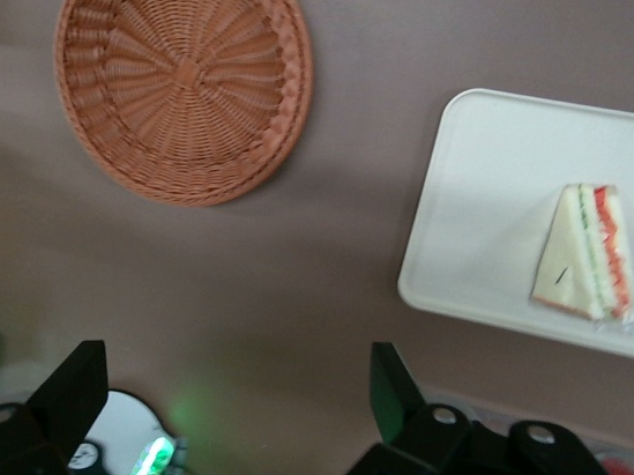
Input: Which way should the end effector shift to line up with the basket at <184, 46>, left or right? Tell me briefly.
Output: Easy: left.
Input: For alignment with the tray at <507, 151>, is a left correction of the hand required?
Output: No
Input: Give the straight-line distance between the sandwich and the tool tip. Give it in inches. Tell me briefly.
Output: roughly 16.7 inches
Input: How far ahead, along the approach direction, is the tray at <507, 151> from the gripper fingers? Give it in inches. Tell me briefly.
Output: 13.1 inches.
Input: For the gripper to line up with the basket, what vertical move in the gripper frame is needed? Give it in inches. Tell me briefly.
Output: Estimate: 6.7 inches up.
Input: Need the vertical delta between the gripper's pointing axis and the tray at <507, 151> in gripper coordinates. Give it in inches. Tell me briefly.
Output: Should be 2.1 inches up.
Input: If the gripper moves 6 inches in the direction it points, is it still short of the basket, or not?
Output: Yes
